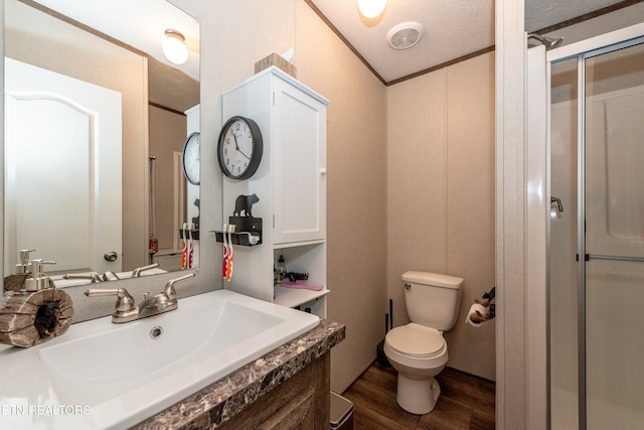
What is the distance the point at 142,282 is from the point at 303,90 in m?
0.96

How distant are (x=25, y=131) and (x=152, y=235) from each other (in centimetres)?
42

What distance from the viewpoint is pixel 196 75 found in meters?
1.04

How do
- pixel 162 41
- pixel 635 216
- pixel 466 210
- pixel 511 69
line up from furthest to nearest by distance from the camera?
1. pixel 466 210
2. pixel 635 216
3. pixel 511 69
4. pixel 162 41

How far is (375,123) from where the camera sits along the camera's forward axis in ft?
7.36

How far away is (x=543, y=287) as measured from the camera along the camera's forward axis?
3.75ft

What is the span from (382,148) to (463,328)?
1.64m

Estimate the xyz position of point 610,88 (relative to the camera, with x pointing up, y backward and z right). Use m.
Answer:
(0.72, -1.46, 1.64)

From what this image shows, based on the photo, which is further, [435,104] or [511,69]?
[435,104]

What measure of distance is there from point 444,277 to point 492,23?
1.80 m

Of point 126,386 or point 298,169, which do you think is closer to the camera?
point 126,386

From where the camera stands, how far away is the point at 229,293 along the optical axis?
1033 mm

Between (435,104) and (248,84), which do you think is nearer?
(248,84)

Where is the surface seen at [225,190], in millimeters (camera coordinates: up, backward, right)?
(104, -1110, -415)

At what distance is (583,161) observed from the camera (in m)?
1.43

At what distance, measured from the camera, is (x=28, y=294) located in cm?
59

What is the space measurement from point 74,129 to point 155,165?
0.23 meters

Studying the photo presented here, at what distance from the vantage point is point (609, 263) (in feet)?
4.95

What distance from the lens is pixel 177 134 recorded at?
100cm

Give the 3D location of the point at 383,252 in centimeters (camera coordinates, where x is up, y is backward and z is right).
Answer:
(-34, -235, 57)

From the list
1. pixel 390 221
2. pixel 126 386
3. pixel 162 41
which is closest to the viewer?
pixel 126 386

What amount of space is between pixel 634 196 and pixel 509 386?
1.30 meters

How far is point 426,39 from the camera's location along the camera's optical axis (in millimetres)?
1865
